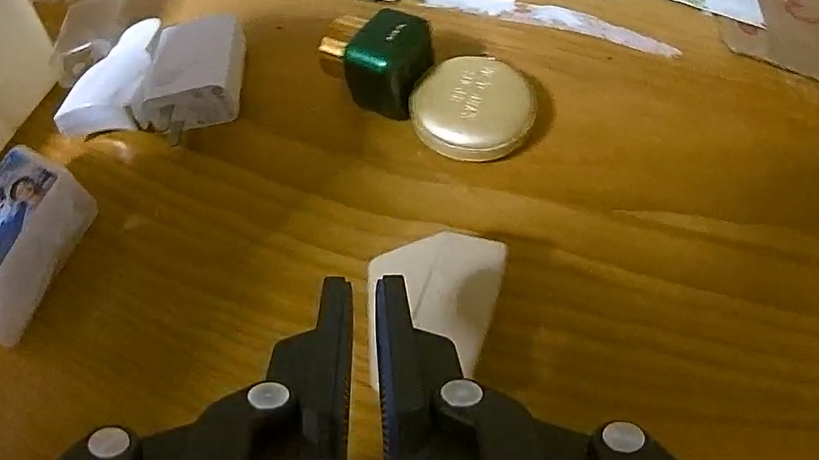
[request] If y grows downward from the top of the photo, does the pale round lid have a smaller y than the small white block @ (x=451, y=271)?
[reply] yes
[request] If a banner gradually covered the image from the top down, which of the pale round lid or the small white block @ (x=451, y=271) would be hidden first?
[reply] the pale round lid
